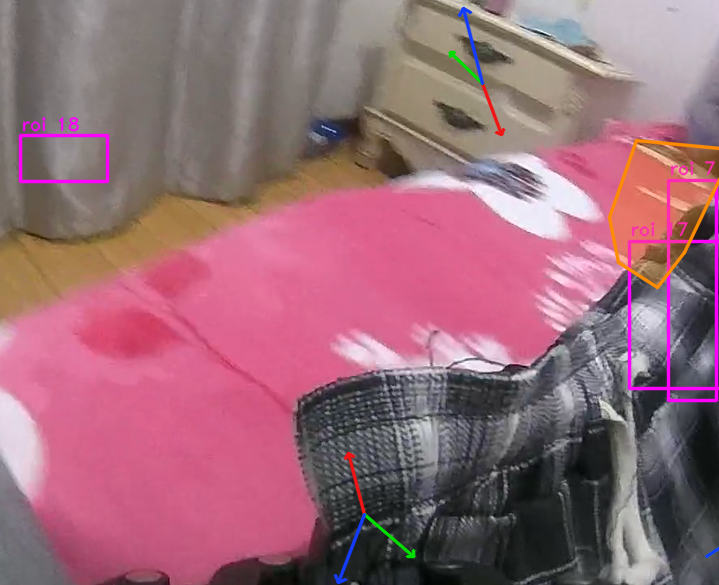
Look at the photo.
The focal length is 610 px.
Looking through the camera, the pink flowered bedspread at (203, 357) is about 316 millimeters away.
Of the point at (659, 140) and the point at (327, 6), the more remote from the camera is the point at (327, 6).
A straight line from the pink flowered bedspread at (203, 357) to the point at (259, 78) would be 1049 millimeters long.
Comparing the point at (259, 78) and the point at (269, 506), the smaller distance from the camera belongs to the point at (269, 506).
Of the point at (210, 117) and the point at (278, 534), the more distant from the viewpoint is the point at (210, 117).
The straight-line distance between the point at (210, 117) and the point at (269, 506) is 1129 millimeters.
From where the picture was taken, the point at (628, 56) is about 1417 millimeters away.
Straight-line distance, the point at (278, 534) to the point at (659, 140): 1102 millimeters.
